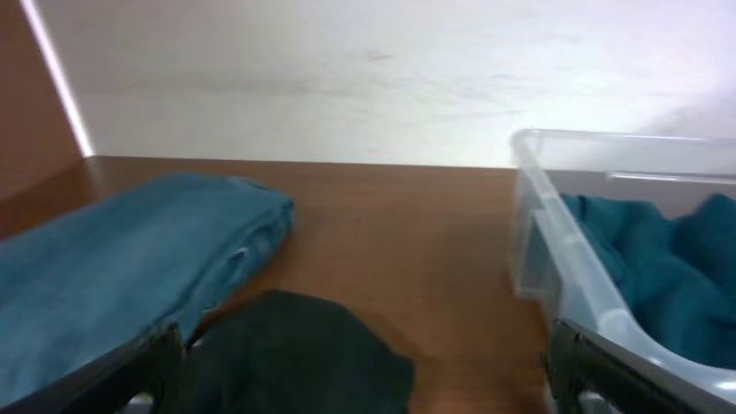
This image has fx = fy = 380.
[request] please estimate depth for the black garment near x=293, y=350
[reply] Close to 24.9 centimetres.
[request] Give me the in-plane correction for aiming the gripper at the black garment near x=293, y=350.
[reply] Shift 5.0 centimetres to the left and 12.3 centimetres down.
